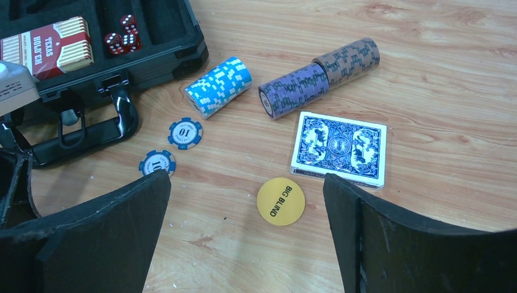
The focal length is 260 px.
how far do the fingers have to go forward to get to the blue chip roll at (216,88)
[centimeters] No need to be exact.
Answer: 14
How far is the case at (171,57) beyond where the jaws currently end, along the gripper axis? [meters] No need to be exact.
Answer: 0.18
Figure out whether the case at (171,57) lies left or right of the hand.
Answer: left
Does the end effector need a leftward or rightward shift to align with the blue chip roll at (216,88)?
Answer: left
